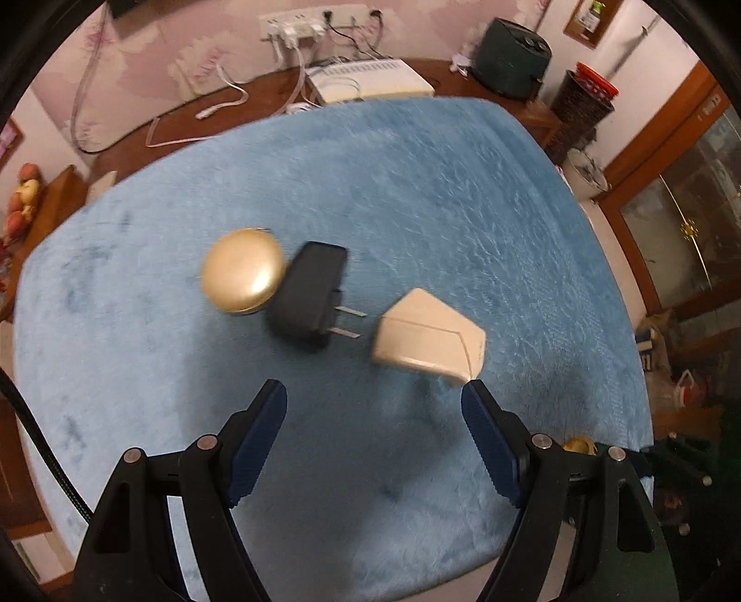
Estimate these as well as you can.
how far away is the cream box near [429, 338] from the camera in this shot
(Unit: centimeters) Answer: About 14.4 cm
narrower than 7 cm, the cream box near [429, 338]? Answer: Yes
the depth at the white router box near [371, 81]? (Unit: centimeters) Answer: About 59.3 cm
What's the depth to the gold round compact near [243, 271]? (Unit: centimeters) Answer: About 15.2 cm
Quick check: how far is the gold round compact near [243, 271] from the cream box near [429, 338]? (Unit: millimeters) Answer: About 110 mm
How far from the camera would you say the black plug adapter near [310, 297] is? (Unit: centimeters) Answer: About 14.5 cm
